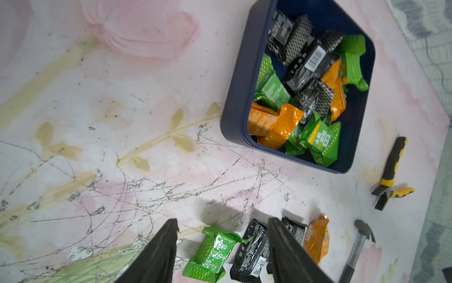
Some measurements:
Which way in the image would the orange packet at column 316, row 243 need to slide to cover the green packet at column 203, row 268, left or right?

left

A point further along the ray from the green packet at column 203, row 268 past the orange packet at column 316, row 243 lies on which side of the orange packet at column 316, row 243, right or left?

right

